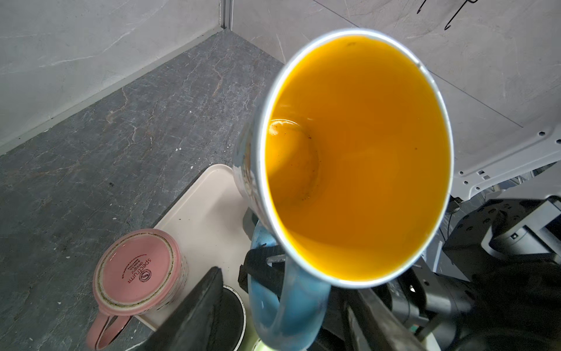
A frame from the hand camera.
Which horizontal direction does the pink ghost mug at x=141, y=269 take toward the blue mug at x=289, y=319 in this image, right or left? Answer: right
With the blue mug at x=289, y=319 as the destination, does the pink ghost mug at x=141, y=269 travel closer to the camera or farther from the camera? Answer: closer
